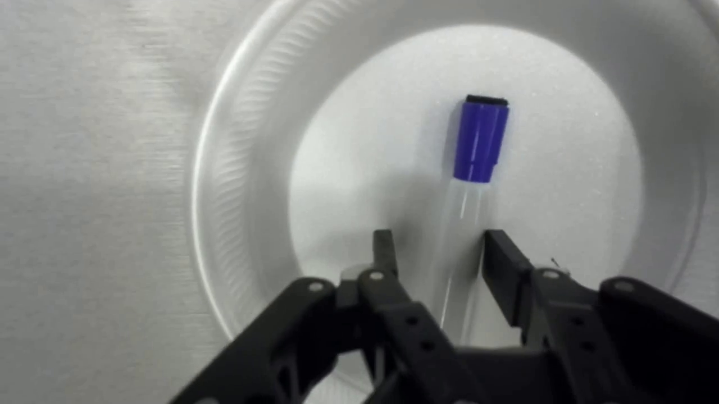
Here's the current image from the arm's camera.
The segment joining pixel (1, 375) and the blue-capped marker seen at (468, 205) has a length of 240 millimeters.
As the crow flies, pixel (164, 234) to the white plate seen at (247, 168) is 52 millimeters.
The distance between the lens and the blue-capped marker seen at (468, 205) is 178 millimeters.
The nearer to the camera, of pixel (264, 335) and the white plate seen at (247, 168), is pixel (264, 335).
Seen from the camera, pixel (164, 234) lies at a depth of 185 millimeters.
